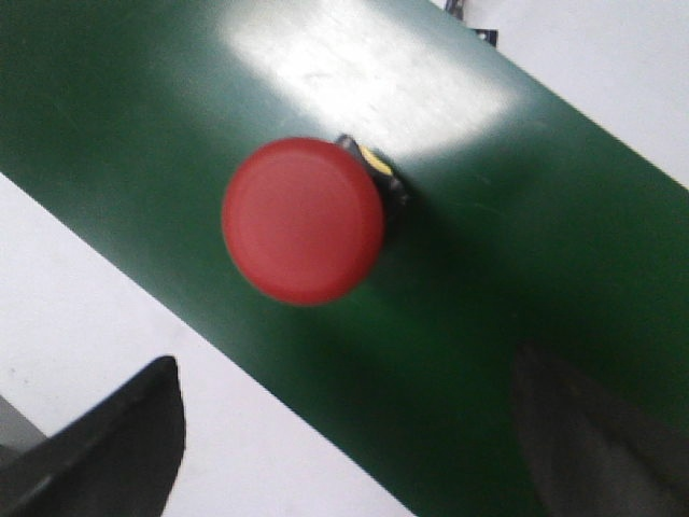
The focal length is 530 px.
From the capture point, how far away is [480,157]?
0.184m

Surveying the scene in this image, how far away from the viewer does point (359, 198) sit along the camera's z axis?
0.110 meters

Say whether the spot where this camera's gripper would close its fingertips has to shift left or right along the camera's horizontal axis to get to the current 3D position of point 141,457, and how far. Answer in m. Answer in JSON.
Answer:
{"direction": "left", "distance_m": 0.037}

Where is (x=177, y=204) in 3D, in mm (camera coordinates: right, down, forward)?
(-63, -16, 205)

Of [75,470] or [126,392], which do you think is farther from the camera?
[126,392]

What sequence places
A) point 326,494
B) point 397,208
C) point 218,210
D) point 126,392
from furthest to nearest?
point 326,494
point 218,210
point 397,208
point 126,392

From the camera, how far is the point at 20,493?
67 millimetres

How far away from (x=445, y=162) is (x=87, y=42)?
0.468ft

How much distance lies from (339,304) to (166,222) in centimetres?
7.5

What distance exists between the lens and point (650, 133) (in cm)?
23.7

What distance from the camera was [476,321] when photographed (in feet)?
0.627

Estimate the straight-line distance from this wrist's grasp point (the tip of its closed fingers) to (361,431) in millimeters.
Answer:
94

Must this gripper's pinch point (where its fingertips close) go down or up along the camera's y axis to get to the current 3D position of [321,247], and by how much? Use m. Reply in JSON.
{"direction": "up", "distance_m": 0.032}

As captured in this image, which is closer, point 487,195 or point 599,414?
point 599,414

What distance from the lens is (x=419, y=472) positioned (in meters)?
0.200

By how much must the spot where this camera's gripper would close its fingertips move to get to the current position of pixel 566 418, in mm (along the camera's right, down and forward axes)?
(35, -3, -26)

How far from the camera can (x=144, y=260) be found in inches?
8.27

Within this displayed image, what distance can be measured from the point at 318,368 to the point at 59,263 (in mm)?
177

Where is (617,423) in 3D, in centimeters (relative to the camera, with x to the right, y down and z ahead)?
(4.1, 2.6, 8.0)

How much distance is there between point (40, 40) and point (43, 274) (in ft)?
0.461

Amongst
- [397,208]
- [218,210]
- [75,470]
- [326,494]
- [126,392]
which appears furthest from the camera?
[326,494]

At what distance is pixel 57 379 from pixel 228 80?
0.211 m

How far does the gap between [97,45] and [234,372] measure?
0.557 feet

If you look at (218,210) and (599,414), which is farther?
(218,210)

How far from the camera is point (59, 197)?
8.40 inches

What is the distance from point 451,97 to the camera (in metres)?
0.183

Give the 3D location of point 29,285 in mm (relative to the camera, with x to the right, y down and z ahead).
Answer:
(-175, 22, 300)
